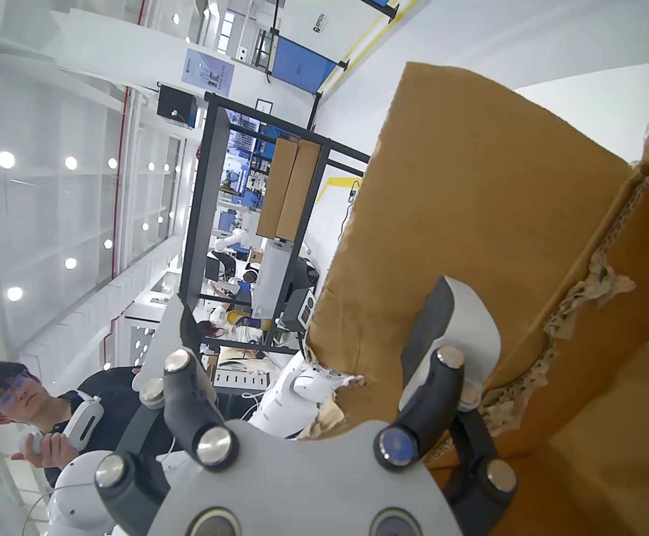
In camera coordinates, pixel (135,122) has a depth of 13.3 feet.
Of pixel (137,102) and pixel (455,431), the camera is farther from pixel (137,102).
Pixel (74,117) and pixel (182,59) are 6.2 feet apart.
